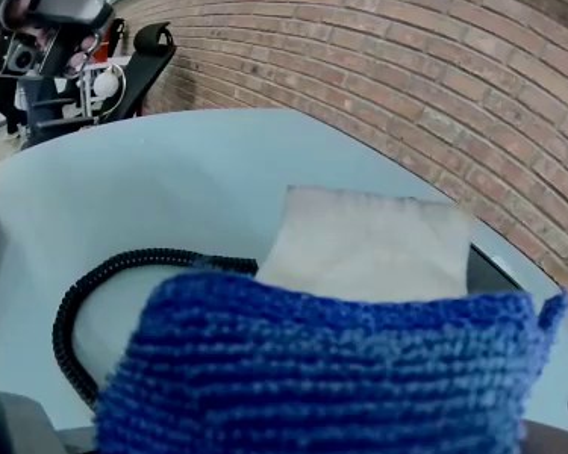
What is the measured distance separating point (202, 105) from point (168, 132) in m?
0.945

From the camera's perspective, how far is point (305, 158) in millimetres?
454

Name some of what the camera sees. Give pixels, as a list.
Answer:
- white cloth (373, 245)

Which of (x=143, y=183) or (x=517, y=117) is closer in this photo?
(x=143, y=183)

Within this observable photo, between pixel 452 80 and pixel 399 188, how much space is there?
0.318 metres

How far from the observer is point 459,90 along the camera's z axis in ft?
1.368

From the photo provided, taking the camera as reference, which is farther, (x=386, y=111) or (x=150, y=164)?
(x=386, y=111)

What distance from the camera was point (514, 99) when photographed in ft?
1.075

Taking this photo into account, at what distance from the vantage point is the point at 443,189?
516 millimetres

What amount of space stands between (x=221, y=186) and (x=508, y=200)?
62.2cm

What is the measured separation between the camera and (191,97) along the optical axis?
1.283 meters

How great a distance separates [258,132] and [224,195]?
0.903 feet

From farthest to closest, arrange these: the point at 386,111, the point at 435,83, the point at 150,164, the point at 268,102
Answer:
the point at 268,102 > the point at 386,111 > the point at 435,83 > the point at 150,164

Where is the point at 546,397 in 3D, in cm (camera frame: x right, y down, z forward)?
(30.9, 20.4, 10.9)

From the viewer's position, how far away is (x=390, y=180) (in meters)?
0.474

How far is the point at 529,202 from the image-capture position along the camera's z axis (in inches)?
13.86

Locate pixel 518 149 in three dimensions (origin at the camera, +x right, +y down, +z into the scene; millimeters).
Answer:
(516, -214, 348)

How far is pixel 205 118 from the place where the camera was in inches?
20.71
